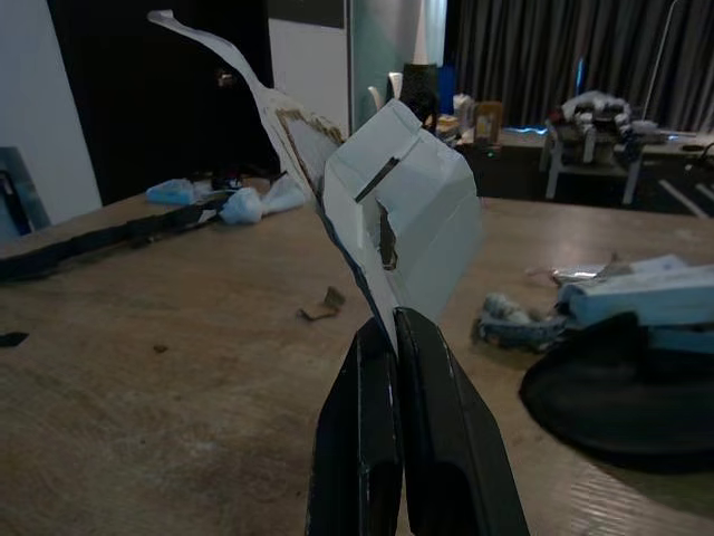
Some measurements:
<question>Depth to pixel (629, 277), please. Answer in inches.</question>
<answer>The camera is 13.1 inches from pixel (629, 277).</answer>
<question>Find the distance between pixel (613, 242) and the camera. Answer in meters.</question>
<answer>0.499 meters or so.</answer>
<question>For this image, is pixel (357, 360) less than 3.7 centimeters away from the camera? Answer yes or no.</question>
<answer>No</answer>
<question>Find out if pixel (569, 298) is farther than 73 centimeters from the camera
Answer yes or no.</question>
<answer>No</answer>
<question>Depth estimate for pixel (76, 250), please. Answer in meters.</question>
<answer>Maybe 0.473 meters.</answer>
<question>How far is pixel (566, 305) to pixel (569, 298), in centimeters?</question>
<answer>That's roughly 0.7 centimeters.</answer>
